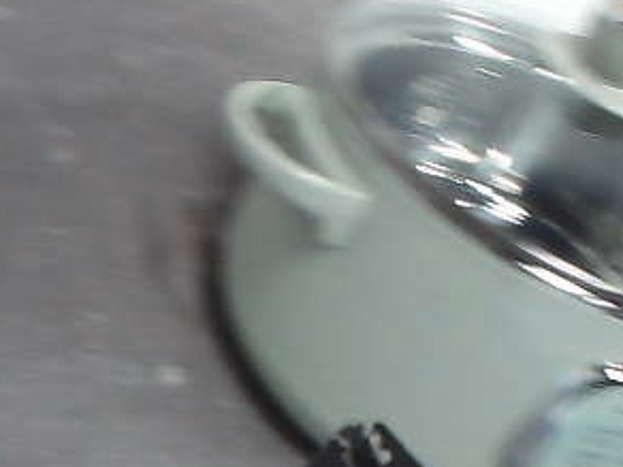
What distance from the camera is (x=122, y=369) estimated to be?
400 mm

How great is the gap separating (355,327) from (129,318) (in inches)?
4.68

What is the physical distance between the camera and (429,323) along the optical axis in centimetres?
33.1

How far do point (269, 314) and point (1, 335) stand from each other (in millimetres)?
107

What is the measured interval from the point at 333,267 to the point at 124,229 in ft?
0.507

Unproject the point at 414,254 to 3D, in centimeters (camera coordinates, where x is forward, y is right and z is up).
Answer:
(32.8, 3.5, -0.7)

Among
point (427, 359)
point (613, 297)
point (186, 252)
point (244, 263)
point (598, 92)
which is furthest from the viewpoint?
point (186, 252)

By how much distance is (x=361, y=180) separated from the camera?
339 mm

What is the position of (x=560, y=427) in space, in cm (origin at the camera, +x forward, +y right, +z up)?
(32.4, 8.4, -6.6)

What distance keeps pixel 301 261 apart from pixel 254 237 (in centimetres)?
3.8

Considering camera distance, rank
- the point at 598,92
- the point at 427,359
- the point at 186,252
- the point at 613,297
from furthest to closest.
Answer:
1. the point at 186,252
2. the point at 598,92
3. the point at 427,359
4. the point at 613,297

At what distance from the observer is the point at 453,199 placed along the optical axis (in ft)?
1.053

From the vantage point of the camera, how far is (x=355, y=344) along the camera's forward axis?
0.354 metres

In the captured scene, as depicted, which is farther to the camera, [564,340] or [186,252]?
[186,252]

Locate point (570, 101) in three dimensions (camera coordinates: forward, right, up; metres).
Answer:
(0.380, 0.103, 0.052)

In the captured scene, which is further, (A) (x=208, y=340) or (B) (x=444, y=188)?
(A) (x=208, y=340)

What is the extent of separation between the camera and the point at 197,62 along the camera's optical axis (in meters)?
0.640

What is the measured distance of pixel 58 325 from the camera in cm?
40.7

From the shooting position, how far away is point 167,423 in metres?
0.385

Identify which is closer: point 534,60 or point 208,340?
point 208,340

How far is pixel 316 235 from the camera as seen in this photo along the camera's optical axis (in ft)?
1.169

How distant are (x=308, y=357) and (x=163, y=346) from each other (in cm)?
7.8

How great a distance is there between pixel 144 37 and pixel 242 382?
0.303 meters
